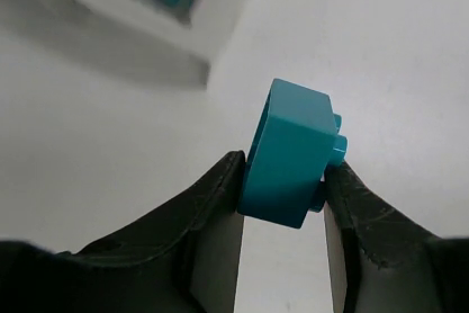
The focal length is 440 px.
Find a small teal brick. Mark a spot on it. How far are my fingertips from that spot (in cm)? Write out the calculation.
Where the fingertips would meet: pixel (282, 162), depth ~ 14.9 cm
Small teal brick: pixel (298, 141), depth ~ 11.7 cm
Ahead = object depth - fingertip depth = 11.7 - 14.9 = -3.2 cm
Right of the fingertips ~ 0.5 cm
Down from the fingertips ~ -0.9 cm
Straight-line distance = sqrt(ahead**2 + right**2 + down**2) = sqrt((-3.2)**2 + 0.5**2 + (-0.9)**2) = 3.4 cm
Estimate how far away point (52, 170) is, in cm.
30.6
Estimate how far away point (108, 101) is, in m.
0.317
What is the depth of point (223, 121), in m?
0.334
